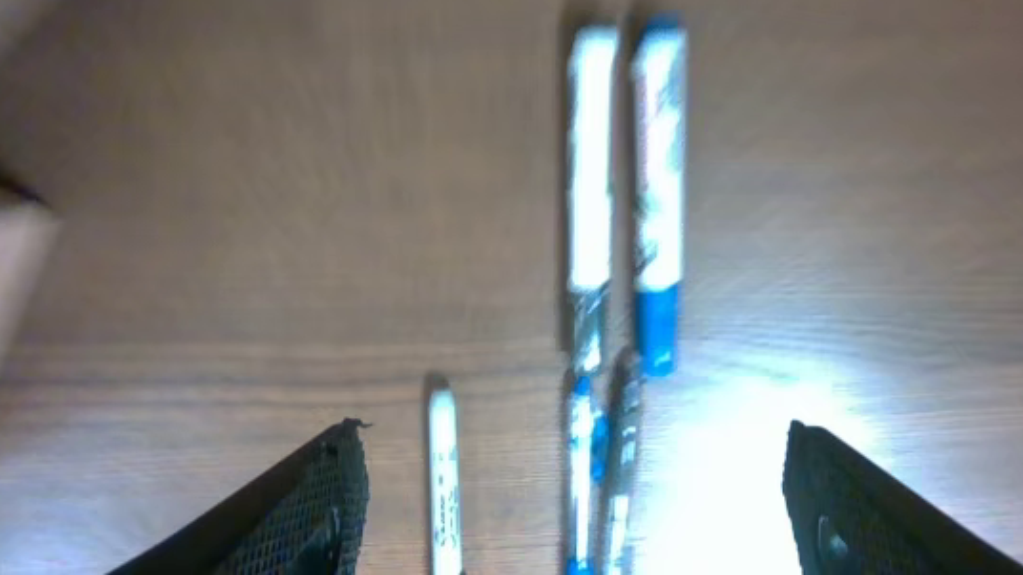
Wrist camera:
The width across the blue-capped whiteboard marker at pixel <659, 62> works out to 2 centimeters.
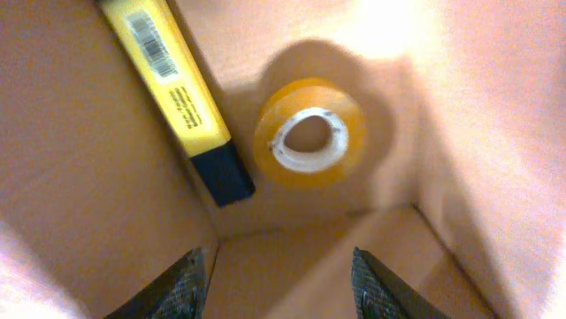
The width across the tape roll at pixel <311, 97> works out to 6 centimeters.
